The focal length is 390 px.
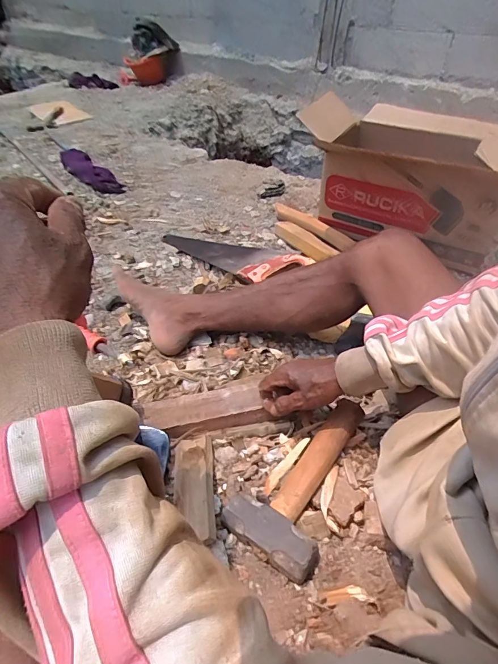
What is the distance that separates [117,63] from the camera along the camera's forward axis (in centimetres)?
199.1

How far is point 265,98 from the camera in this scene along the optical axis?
2.462 meters

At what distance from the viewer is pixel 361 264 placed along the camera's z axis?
61.0cm

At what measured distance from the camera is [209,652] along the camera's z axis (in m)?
0.136

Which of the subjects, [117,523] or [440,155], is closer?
[117,523]

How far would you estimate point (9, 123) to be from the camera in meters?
1.491

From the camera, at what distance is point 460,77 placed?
2.166 m

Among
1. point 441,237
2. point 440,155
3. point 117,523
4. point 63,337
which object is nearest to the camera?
point 117,523

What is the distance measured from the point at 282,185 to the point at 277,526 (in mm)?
1115

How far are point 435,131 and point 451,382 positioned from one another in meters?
0.912

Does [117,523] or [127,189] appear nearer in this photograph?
[117,523]

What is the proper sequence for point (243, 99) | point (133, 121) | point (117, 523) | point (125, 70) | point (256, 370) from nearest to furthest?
point (117, 523), point (256, 370), point (133, 121), point (125, 70), point (243, 99)

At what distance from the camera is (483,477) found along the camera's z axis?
0.803 ft

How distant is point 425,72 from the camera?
2263 millimetres

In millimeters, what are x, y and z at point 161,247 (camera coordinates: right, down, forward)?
(-226, -220, 1013)

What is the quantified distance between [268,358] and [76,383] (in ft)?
1.772

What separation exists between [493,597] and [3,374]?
33.7 centimetres

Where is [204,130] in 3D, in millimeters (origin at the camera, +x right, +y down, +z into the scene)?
(-253, -1142, 2216)

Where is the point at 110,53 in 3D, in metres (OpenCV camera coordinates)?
(-0.681, -1.366, 1.915)

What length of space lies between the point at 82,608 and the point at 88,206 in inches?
44.43

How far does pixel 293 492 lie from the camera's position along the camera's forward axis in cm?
47.1

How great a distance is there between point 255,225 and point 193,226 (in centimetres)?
17.7

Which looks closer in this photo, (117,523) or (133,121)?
(117,523)
